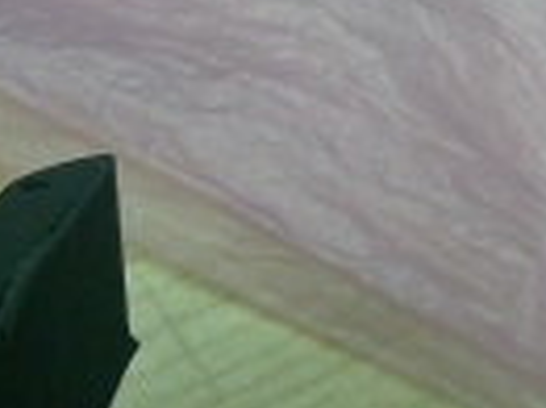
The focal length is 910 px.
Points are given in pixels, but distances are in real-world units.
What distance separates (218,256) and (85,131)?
0.122ft

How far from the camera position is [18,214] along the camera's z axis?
0.297 feet

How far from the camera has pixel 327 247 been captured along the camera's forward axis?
0.154m

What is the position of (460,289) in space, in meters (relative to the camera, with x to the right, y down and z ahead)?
(0.032, 0.014, 0.150)

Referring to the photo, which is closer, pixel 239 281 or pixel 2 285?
pixel 2 285

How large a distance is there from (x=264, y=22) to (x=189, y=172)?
39mm

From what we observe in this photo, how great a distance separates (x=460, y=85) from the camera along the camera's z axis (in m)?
0.175

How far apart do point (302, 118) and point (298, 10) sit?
2.8 cm

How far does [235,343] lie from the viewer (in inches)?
5.76

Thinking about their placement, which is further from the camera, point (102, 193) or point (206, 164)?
point (206, 164)

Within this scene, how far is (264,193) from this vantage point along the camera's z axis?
0.527 ft

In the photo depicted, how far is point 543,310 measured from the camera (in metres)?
0.148

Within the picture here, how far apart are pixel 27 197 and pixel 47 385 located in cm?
2.1

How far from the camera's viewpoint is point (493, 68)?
0.177 metres

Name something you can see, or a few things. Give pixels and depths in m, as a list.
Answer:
- bag (452, 2): 0.186 m

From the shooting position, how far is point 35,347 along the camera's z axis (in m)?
0.079

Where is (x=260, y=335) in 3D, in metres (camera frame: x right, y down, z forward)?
(-0.002, 0.021, 0.147)

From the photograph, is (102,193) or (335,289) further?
(335,289)
